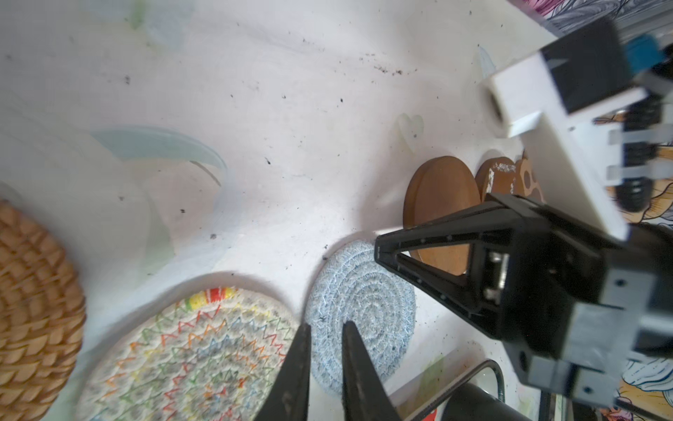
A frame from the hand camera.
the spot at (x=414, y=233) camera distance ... 14.7 centimetres
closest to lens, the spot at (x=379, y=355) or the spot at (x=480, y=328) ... the spot at (x=480, y=328)
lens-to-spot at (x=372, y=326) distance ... 18.1 centimetres
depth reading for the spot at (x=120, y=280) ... 10.9 centimetres
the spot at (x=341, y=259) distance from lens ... 16.5 centimetres
